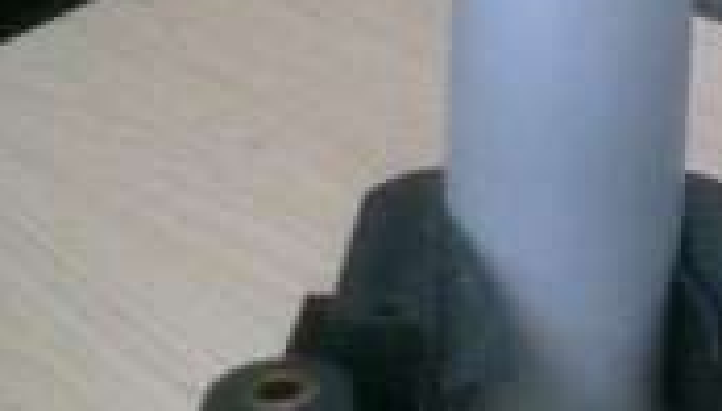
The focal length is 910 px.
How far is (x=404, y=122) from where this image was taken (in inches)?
15.67

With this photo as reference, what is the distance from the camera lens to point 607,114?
8.1cm

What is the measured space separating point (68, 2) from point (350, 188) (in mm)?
320

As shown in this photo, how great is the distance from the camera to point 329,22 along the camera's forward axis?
0.473 m

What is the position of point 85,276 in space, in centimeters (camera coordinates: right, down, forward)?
(-10.3, 2.6, 35.5)

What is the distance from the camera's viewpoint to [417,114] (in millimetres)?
402

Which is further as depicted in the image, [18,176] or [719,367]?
[18,176]

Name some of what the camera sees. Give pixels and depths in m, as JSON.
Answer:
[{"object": "grey handle", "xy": [566, 101], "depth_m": 0.081}]

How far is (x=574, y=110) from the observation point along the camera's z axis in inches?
3.20

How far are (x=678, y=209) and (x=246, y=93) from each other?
36.0cm

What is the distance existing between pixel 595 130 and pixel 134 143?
35.6 centimetres

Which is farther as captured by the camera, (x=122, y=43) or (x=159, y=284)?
(x=122, y=43)

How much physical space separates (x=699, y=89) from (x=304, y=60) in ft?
0.619

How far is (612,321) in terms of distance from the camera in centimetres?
8.5

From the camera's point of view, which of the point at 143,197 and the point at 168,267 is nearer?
the point at 168,267

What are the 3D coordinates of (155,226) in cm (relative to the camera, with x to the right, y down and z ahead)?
(-8.0, 0.8, 37.0)

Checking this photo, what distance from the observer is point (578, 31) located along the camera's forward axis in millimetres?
80

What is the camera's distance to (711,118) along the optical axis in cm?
37.0
